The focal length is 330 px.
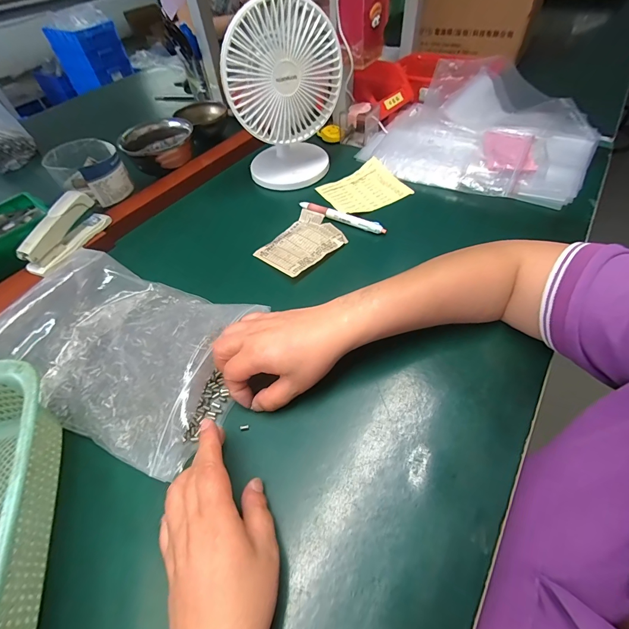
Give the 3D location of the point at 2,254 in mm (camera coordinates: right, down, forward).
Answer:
(-426, -82, 451)

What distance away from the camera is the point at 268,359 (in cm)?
28.4

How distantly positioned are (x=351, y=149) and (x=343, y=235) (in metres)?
0.25

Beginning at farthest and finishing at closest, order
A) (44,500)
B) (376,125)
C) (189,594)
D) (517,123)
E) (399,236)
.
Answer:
(376,125), (517,123), (399,236), (44,500), (189,594)

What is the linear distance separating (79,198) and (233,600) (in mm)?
499

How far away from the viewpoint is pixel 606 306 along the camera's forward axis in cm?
25.2

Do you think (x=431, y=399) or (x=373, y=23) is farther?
(x=373, y=23)

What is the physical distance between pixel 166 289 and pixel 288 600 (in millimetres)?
346

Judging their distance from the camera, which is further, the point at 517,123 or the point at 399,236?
the point at 517,123

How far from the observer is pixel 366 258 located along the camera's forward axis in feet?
1.49

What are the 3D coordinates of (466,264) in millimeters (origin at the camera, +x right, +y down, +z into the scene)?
(150, -50, 326)

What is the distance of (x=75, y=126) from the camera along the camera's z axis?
1072mm

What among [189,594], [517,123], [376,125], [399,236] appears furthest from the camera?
[376,125]

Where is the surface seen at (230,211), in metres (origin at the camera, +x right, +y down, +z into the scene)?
(-0.137, -0.170, 0.544)

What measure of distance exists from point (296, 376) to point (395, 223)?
30.2cm

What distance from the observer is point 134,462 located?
28.3 centimetres

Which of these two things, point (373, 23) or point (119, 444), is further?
point (373, 23)

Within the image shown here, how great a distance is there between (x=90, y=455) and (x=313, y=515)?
0.21 metres

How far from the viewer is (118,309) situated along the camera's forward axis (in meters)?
0.39

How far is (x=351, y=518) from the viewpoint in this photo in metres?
0.26

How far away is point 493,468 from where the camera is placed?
0.892ft

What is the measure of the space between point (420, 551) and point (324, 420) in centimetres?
12.1

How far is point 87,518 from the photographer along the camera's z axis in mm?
270
